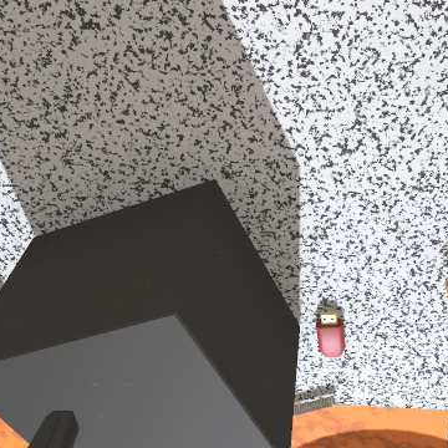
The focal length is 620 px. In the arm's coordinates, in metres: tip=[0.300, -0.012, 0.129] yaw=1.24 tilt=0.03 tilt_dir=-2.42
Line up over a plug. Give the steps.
Plug: at (330, 334)
Spot straight below the gripper: (302, 101)
Gap right in the picture ~ 0.015 m
Gap up in the picture ~ -0.125 m
Picture right, in the arm's axes = (cos(yaw), sin(yaw)) = (cos(1.24), sin(1.24)) = (0.325, 0.946)
Picture up, in the arm's axes = (-sin(yaw), cos(yaw)) = (-0.946, 0.325)
Move = gap right * picture right + gap up * picture up = 0.015 * (0.325, 0.946) + (-0.125) * (-0.946, 0.325) = (0.123, -0.026) m
Target = tip + move = (0.300, -0.012) + (0.123, -0.026) = (0.423, -0.038) m
Distance to move = sqrt(0.123**2 + (-0.026)**2) = 0.126 m
Lined up already (within 0.02 m)? 0.126 >= 0.02, so no
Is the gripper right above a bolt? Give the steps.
Bolt: at (314, 406)
Spot straight below the gripper: (302, 101)
Gap right in the picture ~ 0.008 m
Gap up in the picture ~ -0.186 m
Picture right, in the arm's axes = (cos(yaw), sin(yaw)) = (cos(1.24), sin(1.24)) = (0.325, 0.946)
Picture up, in the arm's axes = (-sin(yaw), cos(yaw)) = (-0.946, 0.325)
Move = gap right * picture right + gap up * picture up = 0.008 * (0.325, 0.946) + (-0.186) * (-0.946, 0.325) = (0.179, -0.053) m
Target = tip + move = (0.300, -0.012) + (0.179, -0.053) = (0.479, -0.065) m
Distance to move = sqrt(0.179**2 + (-0.053)**2) = 0.187 m
Lined up (within 0.02 m)? 0.187 >= 0.02, so no
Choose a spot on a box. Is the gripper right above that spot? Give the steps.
Box: at (142, 332)
Spot straight below the gripper: (302, 101)
Gap right in the picture ~ -0.049 m
Gap up in the picture ~ -0.048 m
Picture right, in the arm's axes = (cos(yaw), sin(yaw)) = (cos(1.24), sin(1.24)) = (0.325, 0.946)
Picture up, in the arm's axes = (-sin(yaw), cos(yaw)) = (-0.946, 0.325)
Move = gap right * picture right + gap up * picture up = -0.049 * (0.325, 0.946) + (-0.048) * (-0.946, 0.325) = (0.029, -0.062) m
Target = tip + move = (0.300, -0.012) + (0.029, -0.062) = (0.329, -0.074) m
Distance to move = sqrt(0.029**2 + (-0.062)**2) = 0.068 m
Lined up (within 0.02 m)? 0.068 >= 0.02, so no
